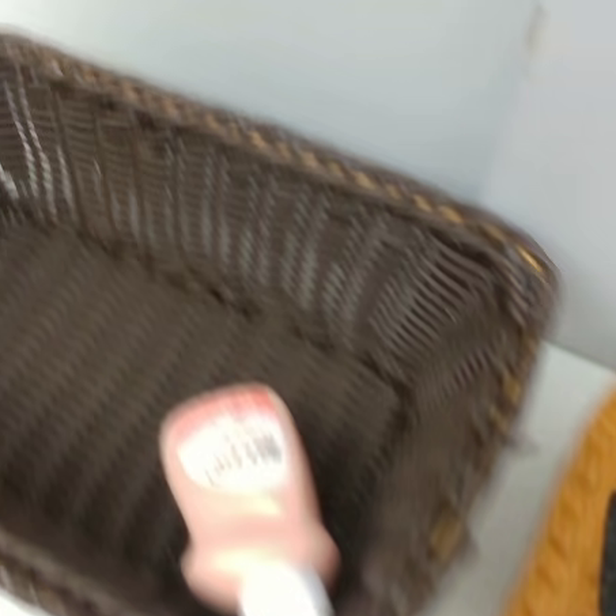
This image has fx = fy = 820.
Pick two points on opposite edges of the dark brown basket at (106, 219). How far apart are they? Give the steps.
True span ≈ 19.4 cm
Edges: (55, 615), (230, 113)
Apparent span = √((230 - 55)² + (615 - 113)²) = 532 px
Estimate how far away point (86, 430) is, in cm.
38.3
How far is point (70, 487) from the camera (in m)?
0.371
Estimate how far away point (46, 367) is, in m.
0.396
